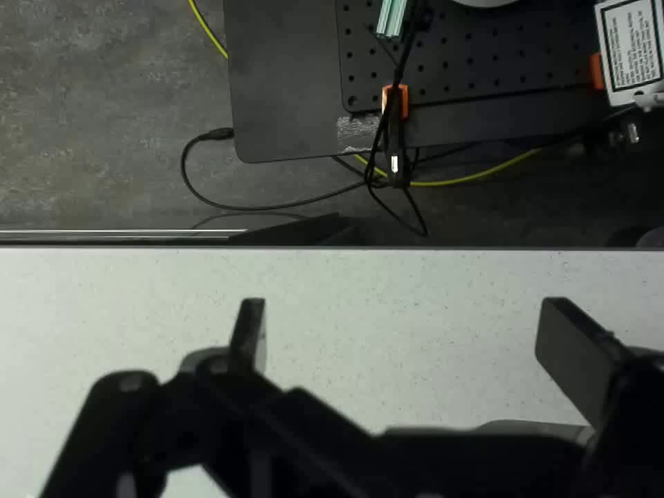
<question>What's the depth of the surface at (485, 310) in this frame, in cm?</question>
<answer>46.2 centimeters.</answer>
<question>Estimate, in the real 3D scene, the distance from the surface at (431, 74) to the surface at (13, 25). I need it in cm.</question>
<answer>About 165.2 centimeters apart.</answer>
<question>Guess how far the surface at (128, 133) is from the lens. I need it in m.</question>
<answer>1.577 meters or so.</answer>
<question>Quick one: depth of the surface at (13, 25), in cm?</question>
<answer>Approximately 161.5 centimeters.</answer>
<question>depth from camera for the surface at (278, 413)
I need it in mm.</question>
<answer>91 millimeters.</answer>
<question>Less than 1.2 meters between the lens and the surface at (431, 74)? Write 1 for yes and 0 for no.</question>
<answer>1</answer>
